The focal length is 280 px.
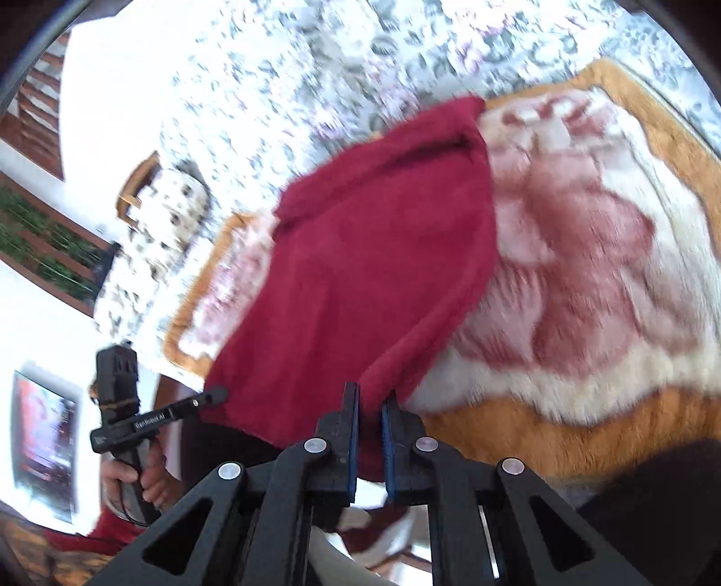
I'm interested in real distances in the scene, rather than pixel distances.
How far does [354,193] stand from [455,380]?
0.273 metres

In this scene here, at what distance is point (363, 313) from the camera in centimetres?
23.9

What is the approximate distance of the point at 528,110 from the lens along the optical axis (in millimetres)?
225

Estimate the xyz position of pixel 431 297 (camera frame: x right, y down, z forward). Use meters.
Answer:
(0.051, -0.016, 0.207)

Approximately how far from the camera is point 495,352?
0.164m

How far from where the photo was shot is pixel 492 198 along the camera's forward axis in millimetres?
207

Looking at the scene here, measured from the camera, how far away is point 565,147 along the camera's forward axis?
175 mm

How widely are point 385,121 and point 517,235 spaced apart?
0.378 metres

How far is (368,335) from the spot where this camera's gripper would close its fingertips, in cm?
10.2

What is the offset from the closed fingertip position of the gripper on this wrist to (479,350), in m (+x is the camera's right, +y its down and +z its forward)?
(0.075, -0.016, 0.042)

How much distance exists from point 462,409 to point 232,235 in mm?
776

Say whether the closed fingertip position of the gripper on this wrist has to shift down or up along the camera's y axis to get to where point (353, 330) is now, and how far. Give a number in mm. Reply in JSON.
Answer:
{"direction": "up", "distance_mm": 27}

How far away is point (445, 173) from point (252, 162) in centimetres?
56.4

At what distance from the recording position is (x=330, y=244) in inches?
12.18

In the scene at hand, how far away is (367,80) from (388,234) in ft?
1.136

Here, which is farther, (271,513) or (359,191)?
(359,191)

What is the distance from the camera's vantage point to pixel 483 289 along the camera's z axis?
168mm

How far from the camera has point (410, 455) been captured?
3.01 inches

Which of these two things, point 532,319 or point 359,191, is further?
point 359,191

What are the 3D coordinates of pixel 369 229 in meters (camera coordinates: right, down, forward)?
(0.006, -0.094, 0.281)

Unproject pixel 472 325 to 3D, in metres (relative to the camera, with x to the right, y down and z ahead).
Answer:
(0.075, 0.004, 0.181)

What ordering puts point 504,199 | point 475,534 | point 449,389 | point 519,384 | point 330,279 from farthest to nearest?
point 330,279 → point 504,199 → point 449,389 → point 519,384 → point 475,534

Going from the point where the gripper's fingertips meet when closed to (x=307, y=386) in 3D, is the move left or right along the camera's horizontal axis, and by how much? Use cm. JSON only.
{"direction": "left", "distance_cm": 5.2}

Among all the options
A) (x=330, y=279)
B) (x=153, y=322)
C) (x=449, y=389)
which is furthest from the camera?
(x=153, y=322)

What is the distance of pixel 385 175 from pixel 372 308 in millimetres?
188

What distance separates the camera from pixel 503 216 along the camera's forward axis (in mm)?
196

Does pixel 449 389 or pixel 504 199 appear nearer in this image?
pixel 449 389
